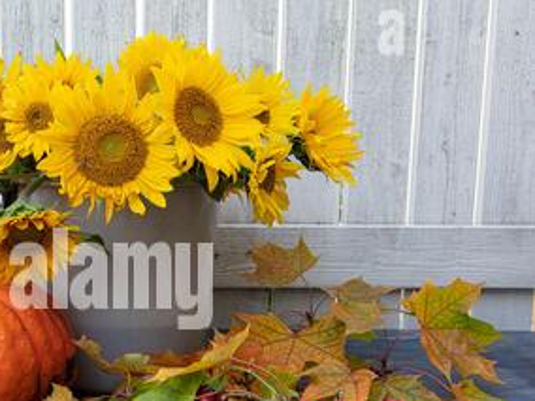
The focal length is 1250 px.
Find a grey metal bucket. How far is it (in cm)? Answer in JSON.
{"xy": [149, 320], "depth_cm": 124.4}
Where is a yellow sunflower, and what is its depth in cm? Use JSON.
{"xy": [110, 147], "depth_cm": 112.9}
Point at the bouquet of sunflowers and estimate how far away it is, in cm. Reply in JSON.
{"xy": [112, 140], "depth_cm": 112.7}
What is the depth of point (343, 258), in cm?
162.9
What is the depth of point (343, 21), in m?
1.580
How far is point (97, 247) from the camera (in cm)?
120.9
